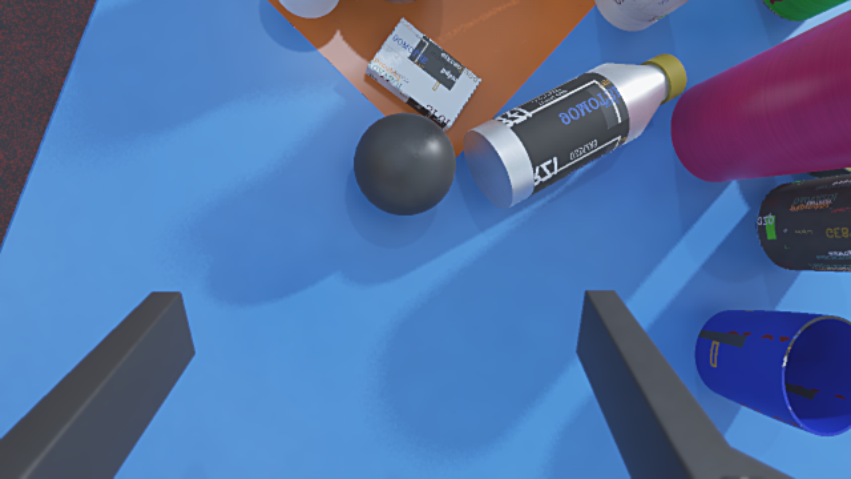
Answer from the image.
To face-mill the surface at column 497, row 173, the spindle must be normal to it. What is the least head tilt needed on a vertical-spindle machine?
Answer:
90 degrees.
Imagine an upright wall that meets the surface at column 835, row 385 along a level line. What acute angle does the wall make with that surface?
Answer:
2 degrees.
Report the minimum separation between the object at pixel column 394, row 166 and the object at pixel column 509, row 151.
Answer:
16 mm.
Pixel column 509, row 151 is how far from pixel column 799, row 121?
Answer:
154 mm.
